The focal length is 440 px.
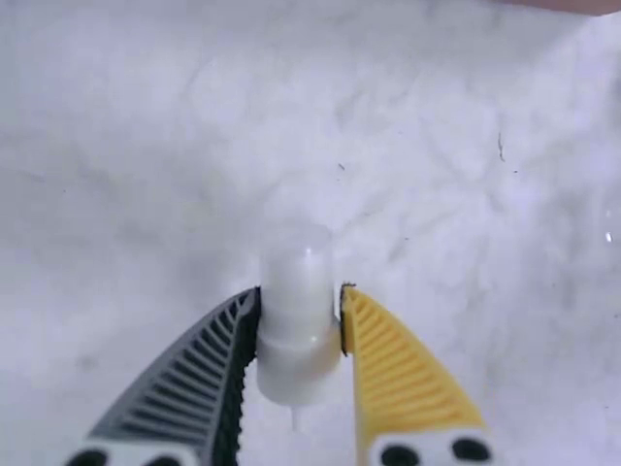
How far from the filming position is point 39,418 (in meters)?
0.16

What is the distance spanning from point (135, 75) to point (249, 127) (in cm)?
4.1

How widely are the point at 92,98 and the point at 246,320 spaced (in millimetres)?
94

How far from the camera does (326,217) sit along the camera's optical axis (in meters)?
0.17

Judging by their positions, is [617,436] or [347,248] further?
[617,436]

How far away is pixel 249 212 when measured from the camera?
160mm

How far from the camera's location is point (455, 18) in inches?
6.44

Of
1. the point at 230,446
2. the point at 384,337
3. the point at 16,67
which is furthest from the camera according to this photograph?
the point at 16,67

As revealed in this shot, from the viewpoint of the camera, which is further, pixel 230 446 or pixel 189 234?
pixel 189 234

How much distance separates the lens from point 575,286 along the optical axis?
7.32 inches

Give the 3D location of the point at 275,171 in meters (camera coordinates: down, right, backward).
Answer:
(-0.023, -0.013, -0.160)

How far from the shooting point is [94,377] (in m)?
0.16

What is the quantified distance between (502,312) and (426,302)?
34 millimetres

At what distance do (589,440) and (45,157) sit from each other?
0.820ft

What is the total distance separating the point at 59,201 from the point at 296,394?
0.337 feet

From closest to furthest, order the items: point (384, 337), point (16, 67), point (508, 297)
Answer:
point (384, 337) < point (16, 67) < point (508, 297)

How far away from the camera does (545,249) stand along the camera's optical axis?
0.595 feet

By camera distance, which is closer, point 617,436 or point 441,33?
point 441,33

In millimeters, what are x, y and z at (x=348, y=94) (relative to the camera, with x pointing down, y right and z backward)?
(-51, 14, -161)

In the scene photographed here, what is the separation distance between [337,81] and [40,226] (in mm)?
115

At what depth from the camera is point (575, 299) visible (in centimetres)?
18.7

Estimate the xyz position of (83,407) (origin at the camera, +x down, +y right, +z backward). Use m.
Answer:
(0.063, -0.083, -0.159)

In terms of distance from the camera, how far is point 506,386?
186 mm
